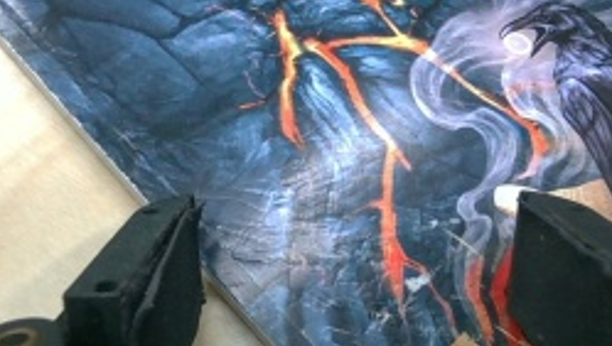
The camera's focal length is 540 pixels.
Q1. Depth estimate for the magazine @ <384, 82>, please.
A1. It's roughly 5.0in from the lens.

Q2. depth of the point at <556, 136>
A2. Its depth is about 4.8in.

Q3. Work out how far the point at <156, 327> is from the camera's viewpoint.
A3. Maybe 2.8in.

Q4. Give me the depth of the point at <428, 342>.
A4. Estimated at 3.9in.

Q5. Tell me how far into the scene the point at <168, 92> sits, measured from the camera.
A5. That's 4.9in.

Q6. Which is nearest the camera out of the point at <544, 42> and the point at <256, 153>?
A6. The point at <256, 153>, it seems.

